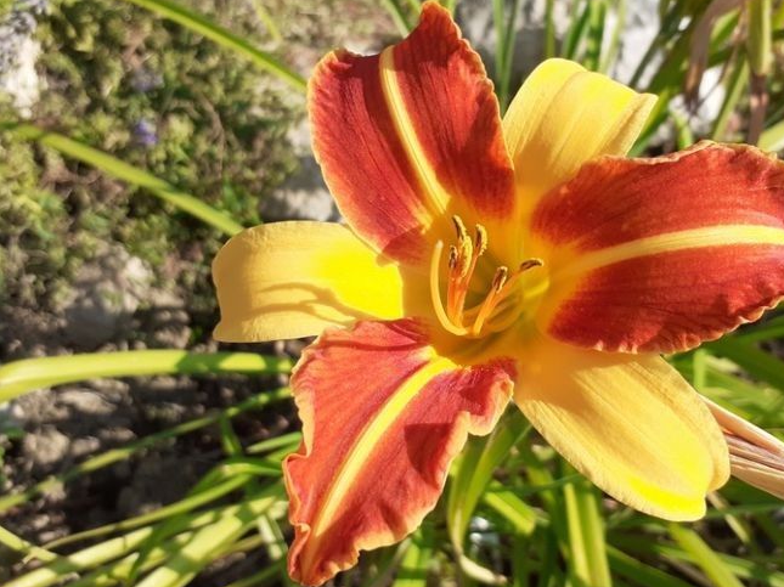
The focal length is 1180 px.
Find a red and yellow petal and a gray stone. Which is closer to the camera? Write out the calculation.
Red and yellow petal: pixel (672, 247), depth ≈ 22.0 cm
Gray stone: pixel (105, 299), depth ≈ 41.5 cm
Compare the depths: 22.0 < 41.5
Closer to the camera: red and yellow petal
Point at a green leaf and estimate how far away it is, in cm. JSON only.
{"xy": [165, 11], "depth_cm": 32.9}
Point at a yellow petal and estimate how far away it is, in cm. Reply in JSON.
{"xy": [626, 427], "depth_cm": 21.6}
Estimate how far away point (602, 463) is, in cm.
21.4
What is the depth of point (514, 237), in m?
0.25
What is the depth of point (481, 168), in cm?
23.9
